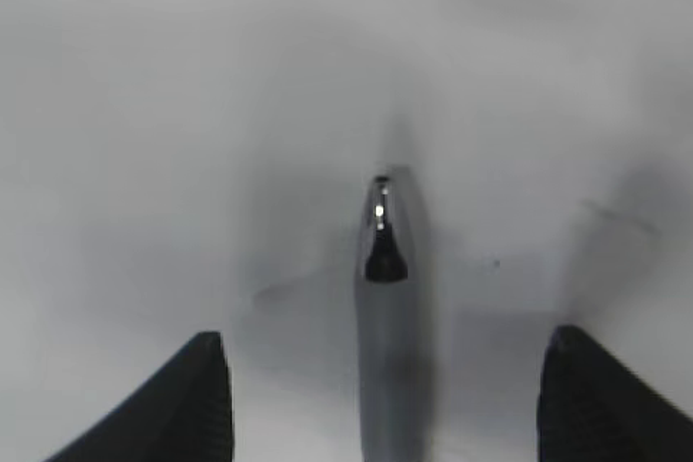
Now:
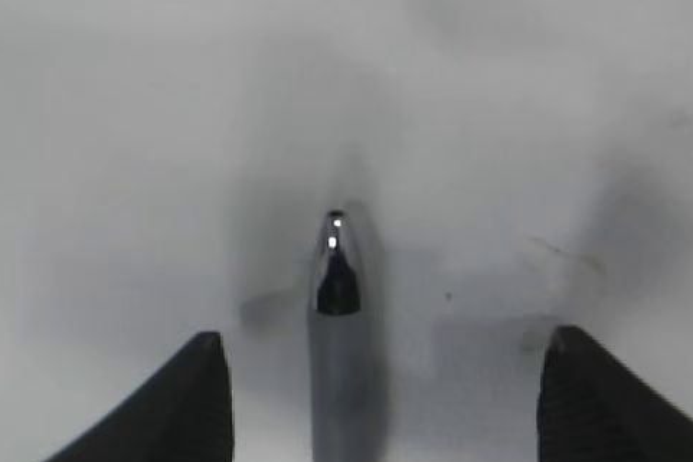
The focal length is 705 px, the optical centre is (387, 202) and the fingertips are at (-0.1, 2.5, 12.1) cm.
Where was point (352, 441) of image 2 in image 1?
[400, 410]
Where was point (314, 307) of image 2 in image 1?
[362, 274]
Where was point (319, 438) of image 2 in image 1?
[366, 405]
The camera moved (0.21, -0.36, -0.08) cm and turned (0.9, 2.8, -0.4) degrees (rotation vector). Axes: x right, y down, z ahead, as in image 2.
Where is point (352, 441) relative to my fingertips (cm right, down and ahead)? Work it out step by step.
Same point in image 1: (400, 410)
Lens distortion: small
Without the rotation = (400, 410) rotated by (-0.9, -2.8, 0.4) degrees = (364, 422)
Shift in y = 422 - 441 = -19 px
Pixels from centre = 422 - 202 = 220 px
Depth = (focal length * move down - pixels from centre * move ahead) / shift = (705 * (-0.36) - 220 * (-0.08)) / (-19) = (-253.8 - (-17.6)) / (-19) = -236.2 / (-19) = 12.4 cm
Right of the camera = (x - centre x) * depth / focal length = (352 - 387) * 12.4 / 705 = -0.6 cm
Down from the camera = (y - centre y) * depth / focal length = (441 - 202) * 12.4 / 705 = 4.2 cm
Offset = (right, down, depth) - fingertips = (-0.6, 4.2, 12.4) - (-0.1, 2.5, 12.1) = (-0.5, 1.7, 0.3) cm
Between the fingers? maybe
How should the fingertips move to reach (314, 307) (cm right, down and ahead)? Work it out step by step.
Same point in image 1: (362, 274)
Lens distortion: small
Without the rotation = (362, 274) rotated by (-0.9, -2.8, 0.4) degrees = (327, 285)
Shift in y = 285 - 307 = -22 px
Pixels from centre = 285 - 202 = 83 px
Depth = (focal length * move down - pixels from centre * move ahead) / shift = (705 * (-0.36) - 83 * (-0.08)) / (-22) = (-253.8 - (-6.64)) / (-22) = -247.16 / (-22) = 11.2 cm
Right of the camera = (x - centre x) * depth / focal length = (314 - 387) * 11.2 / 705 = -1.2 cm
Down from the camera = (y - centre y) * depth / focal length = (307 - 202) * 11.2 / 705 = 1.7 cm
Offset = (right, down, depth) - fingertips = (-1.2, 1.7, 11.2) - (-0.1, 2.5, 12.1) = (-1.1, -0.8, -0.9) cm
Between the fingers? maybe
